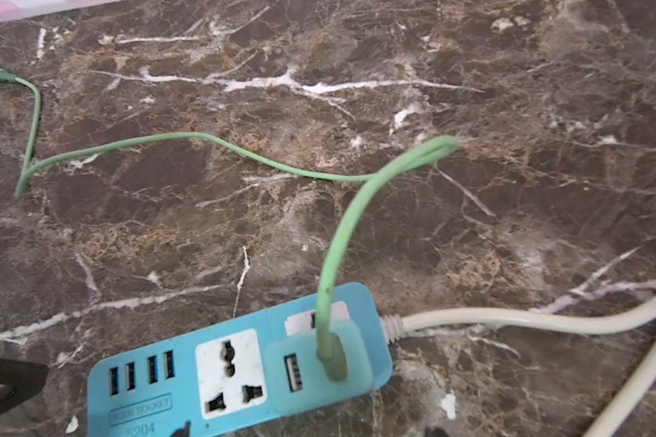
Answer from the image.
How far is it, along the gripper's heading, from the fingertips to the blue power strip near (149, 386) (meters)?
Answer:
The blue power strip near (149, 386): 0.069 m.
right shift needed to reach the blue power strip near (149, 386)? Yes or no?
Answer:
no
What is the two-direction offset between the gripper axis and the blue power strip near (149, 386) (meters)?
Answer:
The gripper should go 0.082 m to the left and 0.080 m down.
